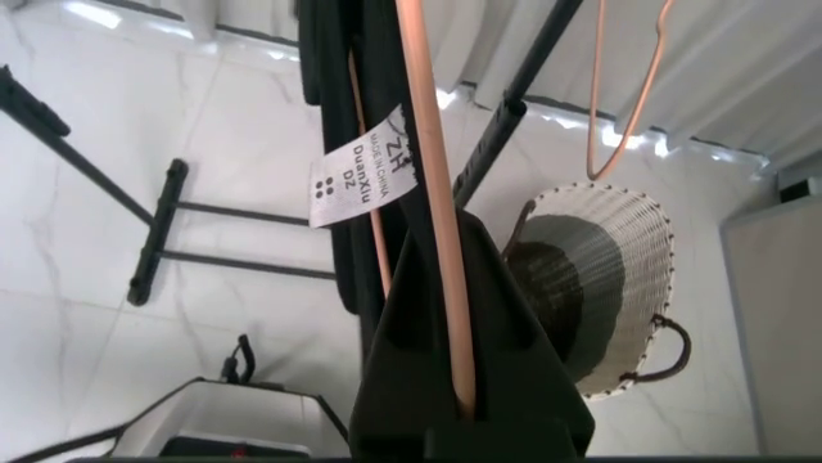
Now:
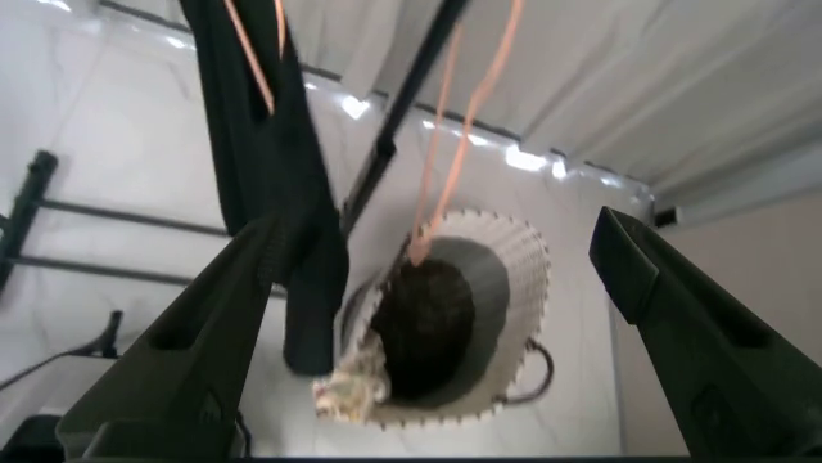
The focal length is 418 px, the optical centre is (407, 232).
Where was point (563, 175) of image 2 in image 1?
[666, 153]
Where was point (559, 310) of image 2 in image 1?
[672, 296]
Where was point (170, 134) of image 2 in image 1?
[277, 137]
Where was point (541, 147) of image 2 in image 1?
[639, 125]
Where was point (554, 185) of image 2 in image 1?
[656, 164]
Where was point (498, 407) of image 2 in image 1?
[629, 384]
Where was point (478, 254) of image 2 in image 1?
[584, 232]
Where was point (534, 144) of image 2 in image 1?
[633, 122]
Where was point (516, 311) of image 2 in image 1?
[635, 289]
